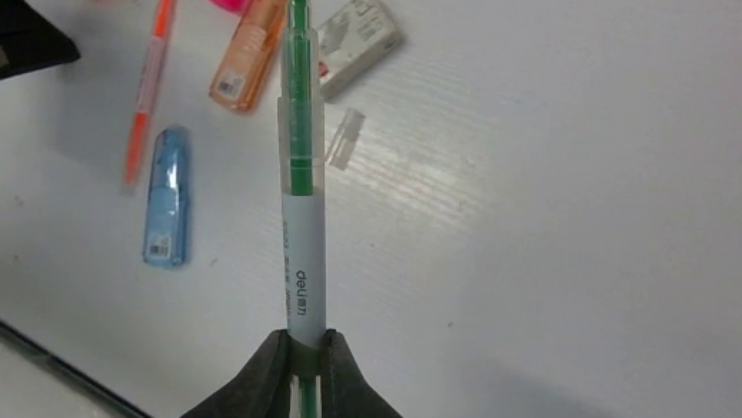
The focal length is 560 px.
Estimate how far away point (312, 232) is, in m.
0.128
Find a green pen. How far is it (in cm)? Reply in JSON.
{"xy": [302, 133], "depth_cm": 12.2}
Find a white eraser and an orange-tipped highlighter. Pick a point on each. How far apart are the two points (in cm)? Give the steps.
White eraser: at (362, 33), depth ≈ 29.6 cm
Orange-tipped highlighter: at (155, 55), depth ≈ 35.4 cm
Difference in the image plane ≈ 12.9 cm
Depth difference = 35.4 - 29.6 = 5.8 cm
Distance = √(difference in the image plane² + depth difference²) = √(12.9² + 5.8²) = 14.1 cm
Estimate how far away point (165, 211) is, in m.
0.340
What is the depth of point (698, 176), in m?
0.260
